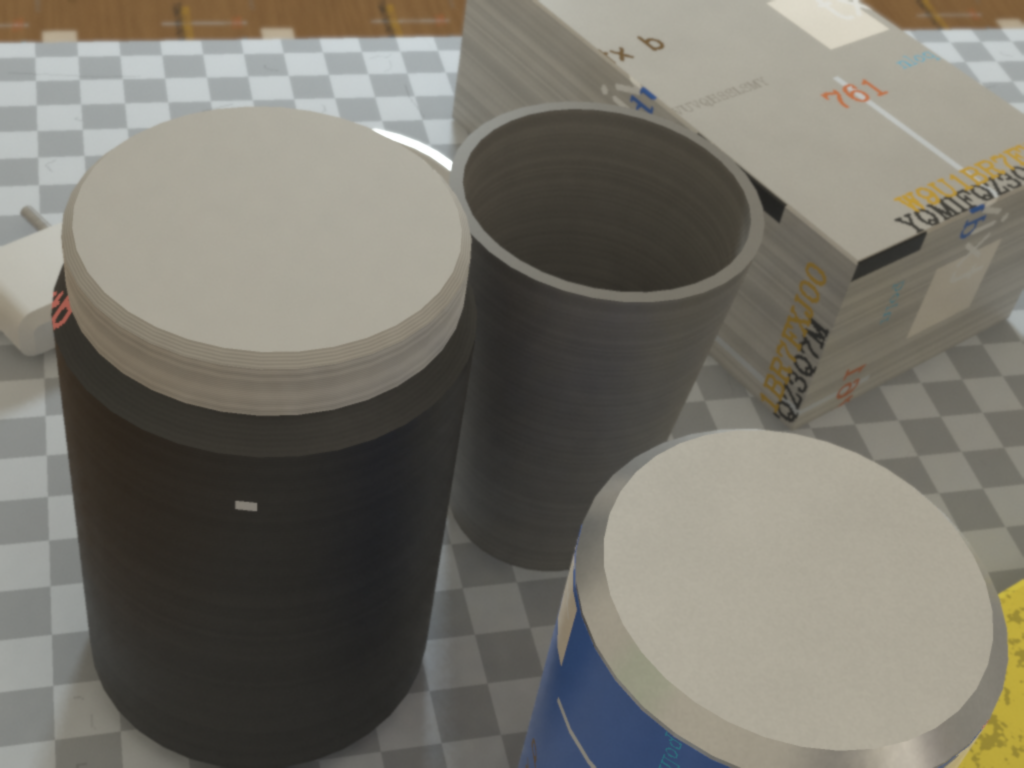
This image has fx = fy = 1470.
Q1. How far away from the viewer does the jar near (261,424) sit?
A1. 0.249 m

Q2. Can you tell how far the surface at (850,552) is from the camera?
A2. 0.250 m

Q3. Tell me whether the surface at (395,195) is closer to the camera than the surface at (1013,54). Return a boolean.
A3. true

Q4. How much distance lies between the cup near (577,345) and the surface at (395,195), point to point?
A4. 0.058 m

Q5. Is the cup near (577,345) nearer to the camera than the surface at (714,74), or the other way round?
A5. the cup near (577,345)

